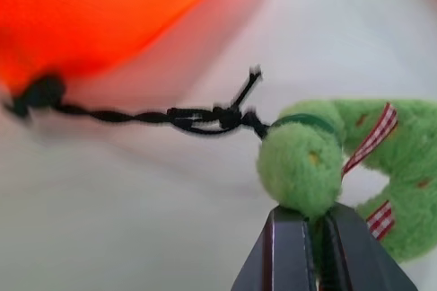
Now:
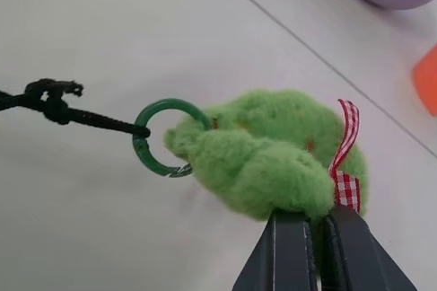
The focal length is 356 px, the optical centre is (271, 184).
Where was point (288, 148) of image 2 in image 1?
moved
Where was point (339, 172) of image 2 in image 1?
moved
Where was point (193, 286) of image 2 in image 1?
out of view
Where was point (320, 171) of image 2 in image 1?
moved
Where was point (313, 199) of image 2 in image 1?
moved
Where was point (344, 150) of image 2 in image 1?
moved
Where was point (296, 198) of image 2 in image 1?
moved
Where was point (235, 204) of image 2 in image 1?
moved
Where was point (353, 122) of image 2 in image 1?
moved
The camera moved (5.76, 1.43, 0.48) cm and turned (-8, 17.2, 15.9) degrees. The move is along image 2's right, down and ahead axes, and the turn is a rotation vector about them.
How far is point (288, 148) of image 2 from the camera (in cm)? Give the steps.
Same point in image 1: it moved, so can't triangulate
Depth ≈ 9.2 cm
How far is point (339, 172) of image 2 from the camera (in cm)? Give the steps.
Same point in image 1: it moved, so can't triangulate
Depth ≈ 10.4 cm
